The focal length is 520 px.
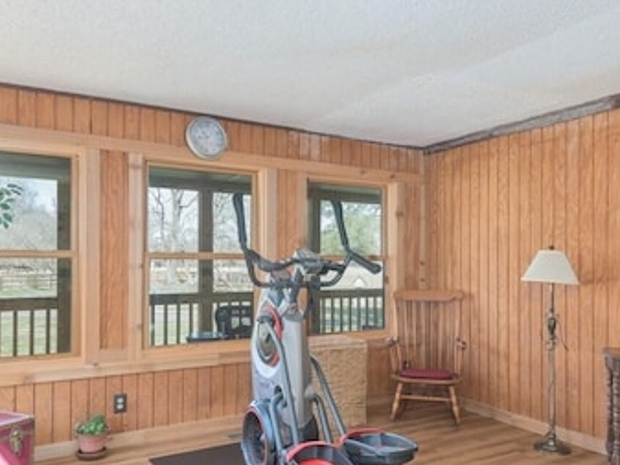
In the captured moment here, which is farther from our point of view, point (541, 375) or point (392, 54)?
point (541, 375)

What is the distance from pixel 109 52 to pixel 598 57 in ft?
9.16

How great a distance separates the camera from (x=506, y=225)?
14.7 feet

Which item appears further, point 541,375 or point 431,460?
point 541,375

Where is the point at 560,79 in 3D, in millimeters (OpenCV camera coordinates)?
(1618, -979, 3399)

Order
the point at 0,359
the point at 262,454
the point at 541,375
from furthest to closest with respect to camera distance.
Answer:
the point at 541,375 → the point at 0,359 → the point at 262,454

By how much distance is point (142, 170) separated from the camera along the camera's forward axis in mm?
3983

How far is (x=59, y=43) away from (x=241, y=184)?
187cm

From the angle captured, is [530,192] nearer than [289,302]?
No

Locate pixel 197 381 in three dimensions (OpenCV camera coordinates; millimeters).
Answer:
(-891, 1194, 4109)

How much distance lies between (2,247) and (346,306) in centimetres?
297

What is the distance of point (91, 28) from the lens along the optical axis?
2.71m

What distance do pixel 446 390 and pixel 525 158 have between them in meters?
2.22

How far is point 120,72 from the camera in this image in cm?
333

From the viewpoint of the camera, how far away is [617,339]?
3648 mm

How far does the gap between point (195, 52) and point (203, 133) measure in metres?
1.20

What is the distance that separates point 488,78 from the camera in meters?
3.38

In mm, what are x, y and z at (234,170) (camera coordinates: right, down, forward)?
(-626, -513, 4388)

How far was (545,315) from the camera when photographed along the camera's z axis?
13.6ft

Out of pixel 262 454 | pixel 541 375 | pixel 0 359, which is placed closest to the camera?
pixel 262 454

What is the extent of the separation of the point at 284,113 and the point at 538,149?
2083 millimetres

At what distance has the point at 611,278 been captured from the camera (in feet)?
12.2

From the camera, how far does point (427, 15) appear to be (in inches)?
99.6
